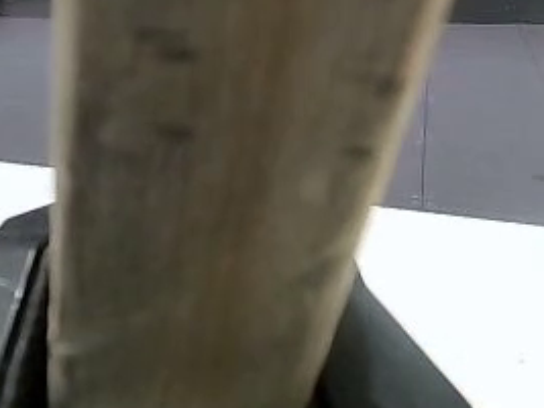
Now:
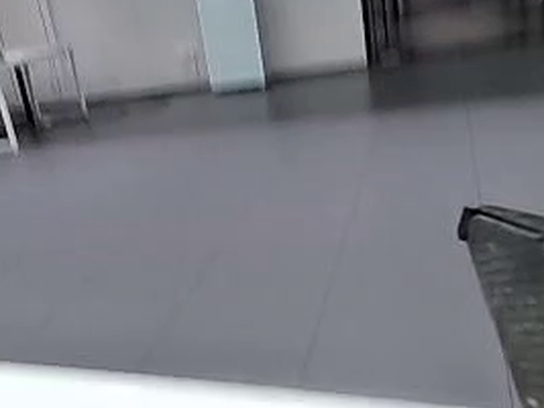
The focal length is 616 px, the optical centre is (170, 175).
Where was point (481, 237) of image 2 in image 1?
on the gripper
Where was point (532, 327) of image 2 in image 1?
on the gripper
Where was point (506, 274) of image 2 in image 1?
on the gripper
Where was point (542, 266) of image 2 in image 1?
on the gripper
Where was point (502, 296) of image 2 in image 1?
on the gripper
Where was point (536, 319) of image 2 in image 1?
on the gripper
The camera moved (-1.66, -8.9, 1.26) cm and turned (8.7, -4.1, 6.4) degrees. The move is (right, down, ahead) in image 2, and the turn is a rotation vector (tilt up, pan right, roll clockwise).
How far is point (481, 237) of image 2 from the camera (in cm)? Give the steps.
Match in image 1: it moves with the camera, so can't triangulate
Depth ≈ 9.2 cm
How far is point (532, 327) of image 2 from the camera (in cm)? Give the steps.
Match in image 1: it moves with the camera, so can't triangulate
Depth ≈ 8.1 cm
